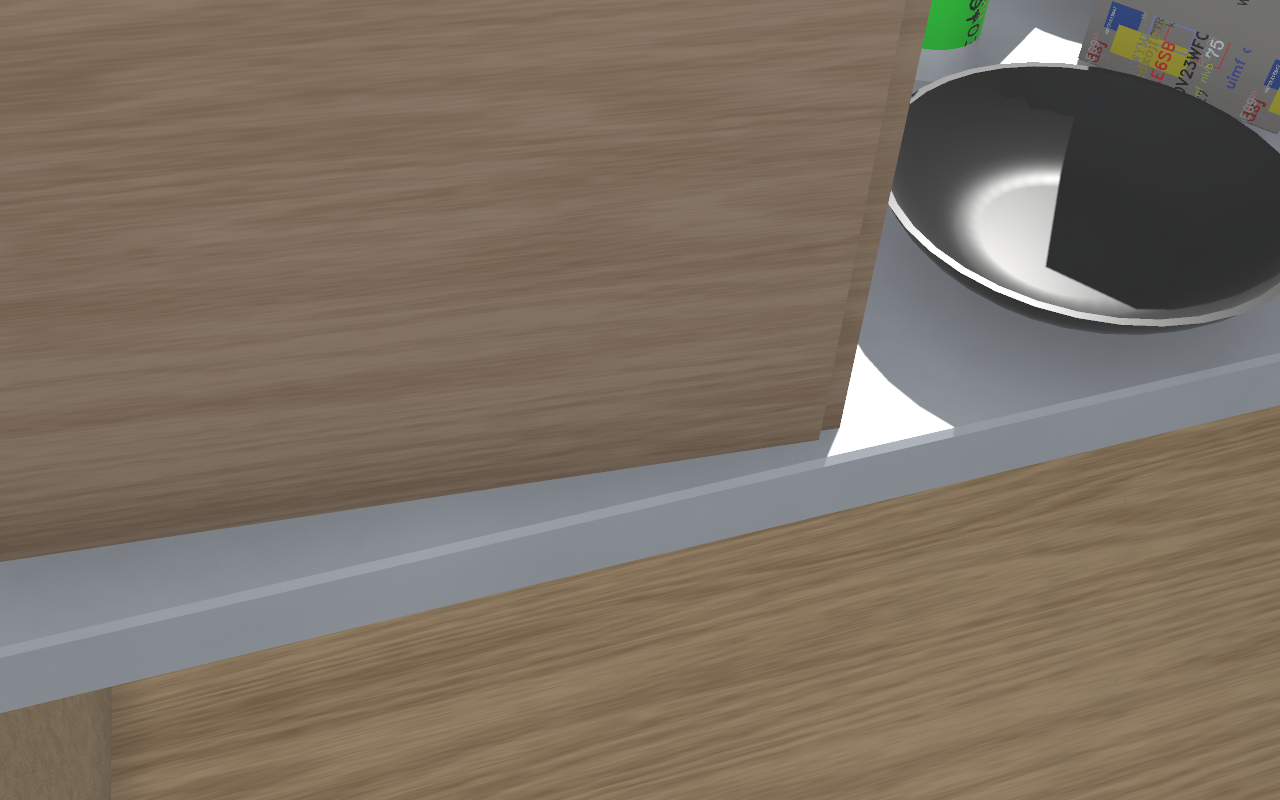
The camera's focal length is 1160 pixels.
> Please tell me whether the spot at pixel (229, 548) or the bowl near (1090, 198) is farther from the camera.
the bowl near (1090, 198)
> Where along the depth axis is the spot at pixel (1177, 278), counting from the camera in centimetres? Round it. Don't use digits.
forty centimetres
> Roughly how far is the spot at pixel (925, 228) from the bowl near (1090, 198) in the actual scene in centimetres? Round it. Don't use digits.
seven centimetres
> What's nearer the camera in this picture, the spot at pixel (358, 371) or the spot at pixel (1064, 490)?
the spot at pixel (358, 371)
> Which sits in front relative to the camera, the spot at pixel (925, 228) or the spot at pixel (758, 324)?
the spot at pixel (758, 324)
